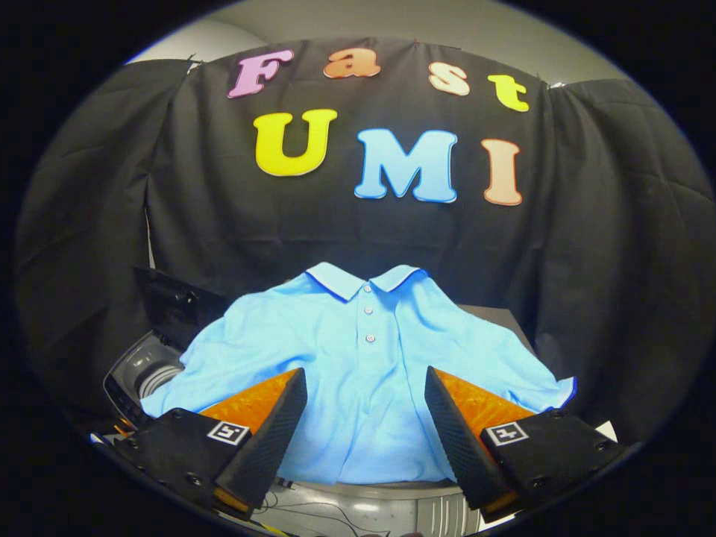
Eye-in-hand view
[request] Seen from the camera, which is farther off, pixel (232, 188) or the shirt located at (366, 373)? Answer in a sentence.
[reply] Of pixel (232, 188) and the shirt located at (366, 373), the more remote from the camera is pixel (232, 188).
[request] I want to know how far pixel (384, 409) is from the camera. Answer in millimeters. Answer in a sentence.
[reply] From the lens, pixel (384, 409) is about 163mm away.
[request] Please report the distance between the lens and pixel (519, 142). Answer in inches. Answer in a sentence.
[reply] Seen from the camera, pixel (519, 142) lies at a depth of 26.2in.
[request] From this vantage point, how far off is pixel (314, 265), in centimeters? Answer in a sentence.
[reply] Relative to the camera, pixel (314, 265) sits at a depth of 93.0cm.
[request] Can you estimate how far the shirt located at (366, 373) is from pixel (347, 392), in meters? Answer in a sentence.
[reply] The distance from pixel (347, 392) to the shirt located at (366, 373) is 0.031m.
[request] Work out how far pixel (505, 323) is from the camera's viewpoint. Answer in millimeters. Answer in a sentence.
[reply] From the viewpoint of this photo, pixel (505, 323) is 310mm away.
